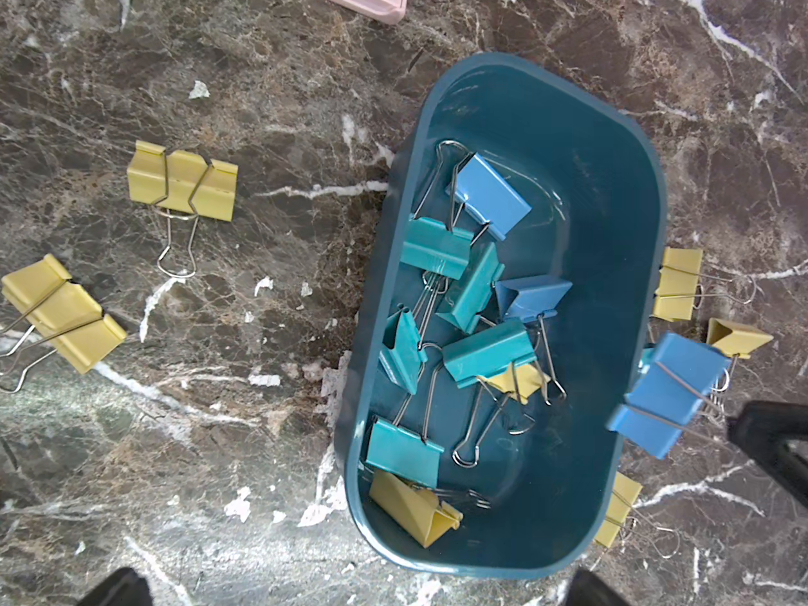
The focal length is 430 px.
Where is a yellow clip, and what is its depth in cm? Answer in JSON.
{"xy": [420, 513], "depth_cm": 22.5}
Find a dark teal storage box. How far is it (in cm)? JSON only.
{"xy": [579, 159], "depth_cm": 26.7}
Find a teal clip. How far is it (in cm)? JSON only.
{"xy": [480, 354], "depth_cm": 26.2}
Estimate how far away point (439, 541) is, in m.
0.232
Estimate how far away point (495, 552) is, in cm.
24.0
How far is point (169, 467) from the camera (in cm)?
23.5
